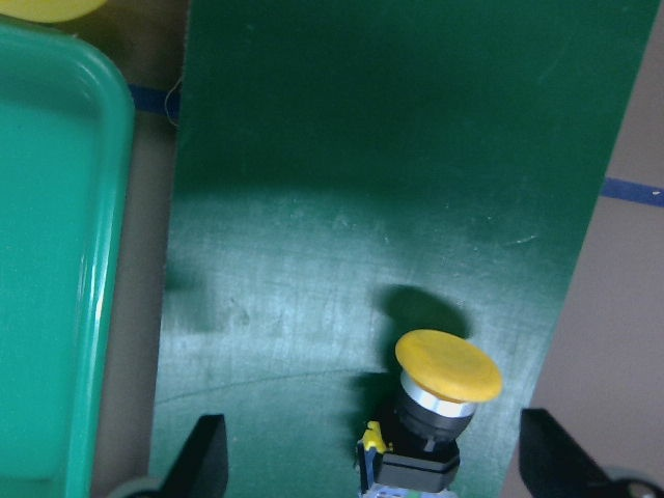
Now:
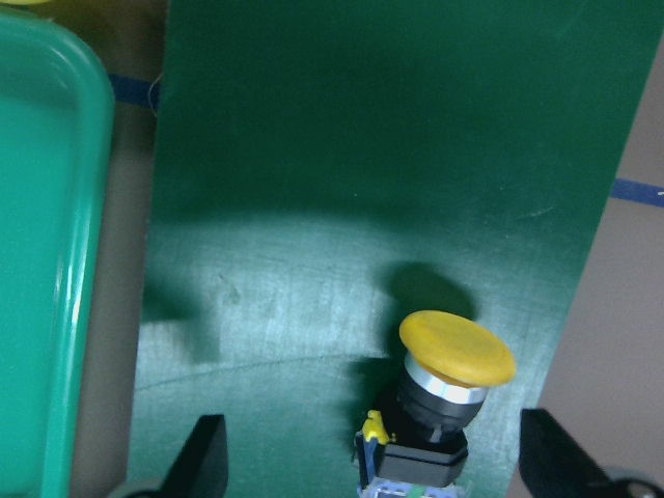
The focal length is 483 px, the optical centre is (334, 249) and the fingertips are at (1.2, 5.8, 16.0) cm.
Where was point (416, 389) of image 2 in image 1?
[411, 403]
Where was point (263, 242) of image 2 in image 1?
[270, 269]
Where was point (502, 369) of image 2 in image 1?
[489, 386]
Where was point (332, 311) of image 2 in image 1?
[334, 330]
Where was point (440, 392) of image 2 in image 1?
[432, 407]
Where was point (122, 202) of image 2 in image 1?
[141, 203]
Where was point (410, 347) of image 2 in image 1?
[404, 365]
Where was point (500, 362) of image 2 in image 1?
[487, 379]
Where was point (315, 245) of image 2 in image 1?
[318, 271]
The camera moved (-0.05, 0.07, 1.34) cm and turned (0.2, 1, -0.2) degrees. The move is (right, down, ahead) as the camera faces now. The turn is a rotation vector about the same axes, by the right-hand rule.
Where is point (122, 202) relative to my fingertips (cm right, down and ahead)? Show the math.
In image 1: (141, 203)
Lens distortion: small
Corrected for the turn = (141, 203) rotated by (-0.2, -1, 0.2) degrees = (131, 204)
Shift in x = 131 - 122 = 9 px, too small to triangulate
Estimated depth: about 21.2 cm
Right of the camera = (x - centre x) * depth / focal length = (122 - 334) * 21.2 / 483 = -9.3 cm
Down from the camera = (y - centre y) * depth / focal length = (202 - 249) * 21.2 / 483 = -2.1 cm
Offset = (right, down, depth) - fingertips = (-9.3, -2.1, 21.2) - (1.2, 5.8, 16.0) = (-10.5, -7.9, 5.2) cm
Is that point where the fingertips would close? no
